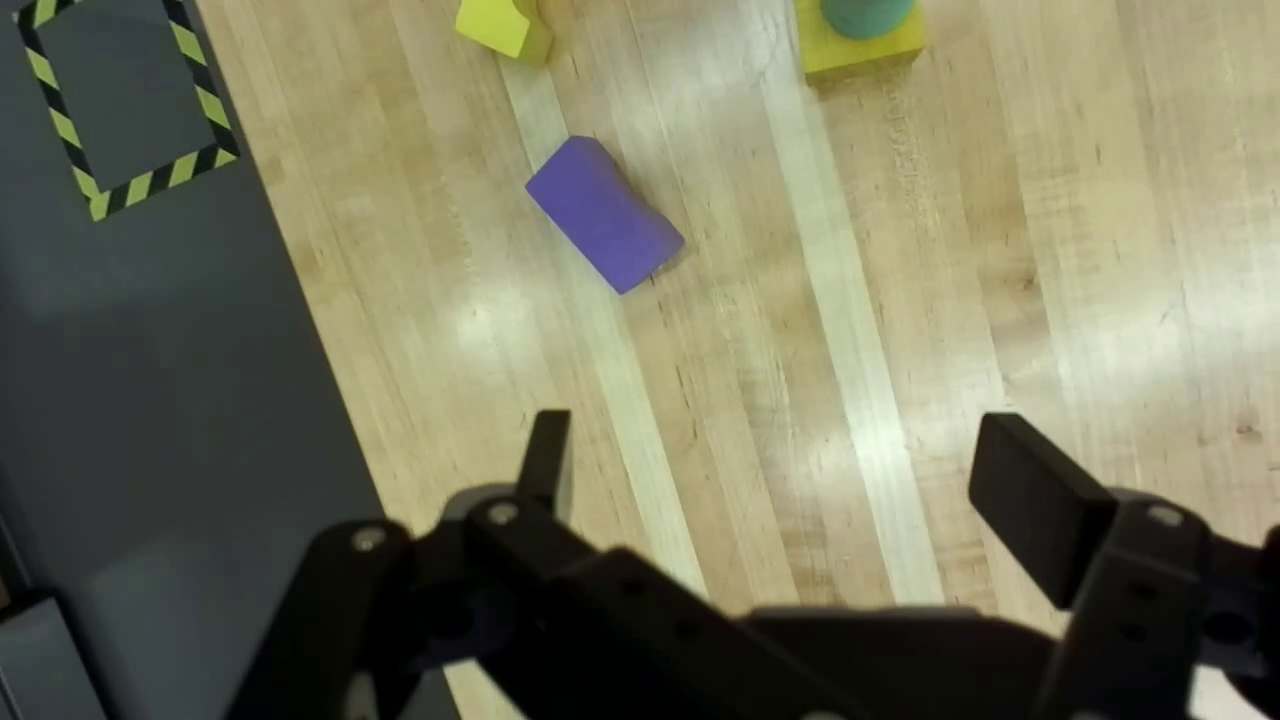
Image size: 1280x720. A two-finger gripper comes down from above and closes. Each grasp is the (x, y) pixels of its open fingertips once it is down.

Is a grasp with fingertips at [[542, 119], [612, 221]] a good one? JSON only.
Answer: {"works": false, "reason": "finger_hits_object"}

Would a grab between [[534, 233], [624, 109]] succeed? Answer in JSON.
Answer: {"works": true}

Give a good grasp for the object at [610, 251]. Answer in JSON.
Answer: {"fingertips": [[569, 256], [655, 162]]}

